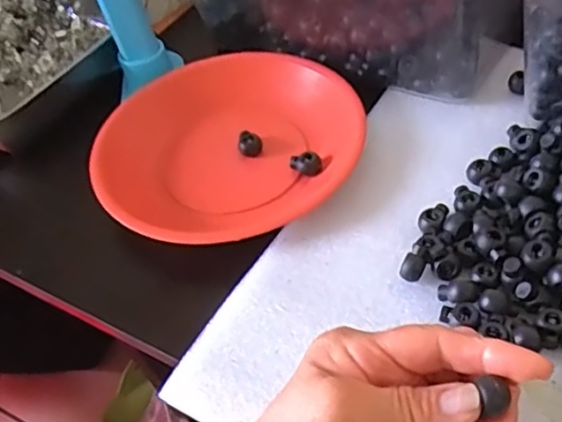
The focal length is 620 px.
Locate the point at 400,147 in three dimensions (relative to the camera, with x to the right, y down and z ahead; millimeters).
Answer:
(87, -46, 449)

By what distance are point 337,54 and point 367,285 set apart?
0.208 m

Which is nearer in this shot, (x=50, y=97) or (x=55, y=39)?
(x=50, y=97)

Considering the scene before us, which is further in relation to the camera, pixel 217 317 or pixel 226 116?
pixel 226 116

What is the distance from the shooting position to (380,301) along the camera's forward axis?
360 millimetres

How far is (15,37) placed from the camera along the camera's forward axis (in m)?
0.627

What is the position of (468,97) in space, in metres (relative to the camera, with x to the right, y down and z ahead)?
(0.141, -0.085, 0.460)

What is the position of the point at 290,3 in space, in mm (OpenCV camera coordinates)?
(9, -166, 514)

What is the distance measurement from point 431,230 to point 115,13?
29.9 centimetres

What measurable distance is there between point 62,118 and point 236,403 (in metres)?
0.313

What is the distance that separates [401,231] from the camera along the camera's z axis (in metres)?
0.392

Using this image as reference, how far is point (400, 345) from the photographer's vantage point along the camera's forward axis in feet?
0.878

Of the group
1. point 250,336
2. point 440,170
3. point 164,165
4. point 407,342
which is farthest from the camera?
point 164,165

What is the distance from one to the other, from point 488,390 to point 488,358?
1.4 centimetres

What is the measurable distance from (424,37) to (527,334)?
0.250m

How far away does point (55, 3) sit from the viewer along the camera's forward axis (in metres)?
0.647

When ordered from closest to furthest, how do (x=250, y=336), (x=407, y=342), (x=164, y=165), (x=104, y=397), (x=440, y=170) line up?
(x=407, y=342) → (x=250, y=336) → (x=440, y=170) → (x=164, y=165) → (x=104, y=397)

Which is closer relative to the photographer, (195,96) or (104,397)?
(195,96)

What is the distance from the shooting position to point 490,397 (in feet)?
0.809

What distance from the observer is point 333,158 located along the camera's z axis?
0.445m

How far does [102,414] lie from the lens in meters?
1.151

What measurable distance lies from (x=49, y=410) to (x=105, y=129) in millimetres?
841

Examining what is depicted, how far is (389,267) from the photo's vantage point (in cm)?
37.4
